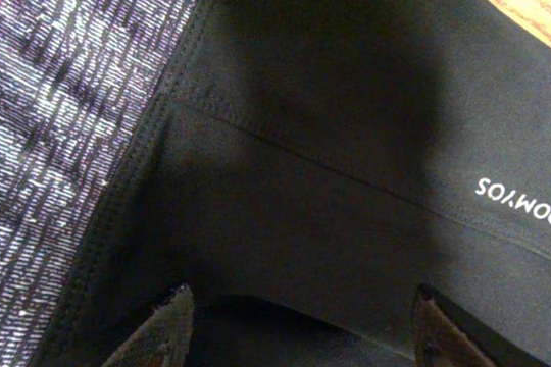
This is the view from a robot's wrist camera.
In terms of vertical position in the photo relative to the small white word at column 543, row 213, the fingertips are further down.
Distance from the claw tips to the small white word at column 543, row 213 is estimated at 4.5 inches.
